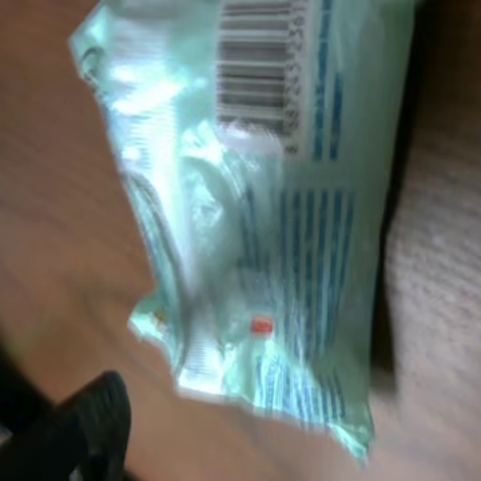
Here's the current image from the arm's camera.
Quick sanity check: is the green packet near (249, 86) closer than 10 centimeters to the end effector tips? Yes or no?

Yes

